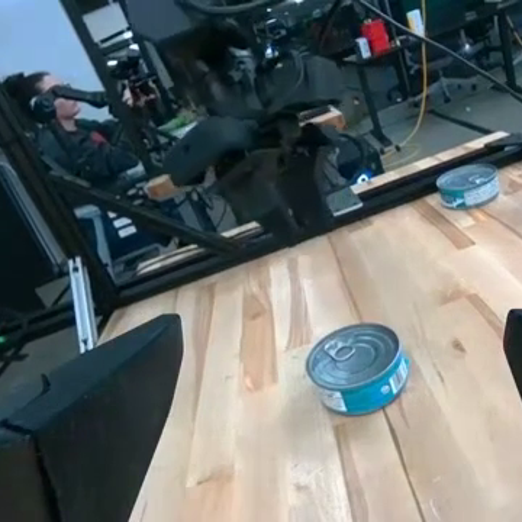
What depth would a depth sensor at the camera report for the can located at 357,360?
around 0.409m
Tell me how wide the can located at 357,360 is.
around 0.078m
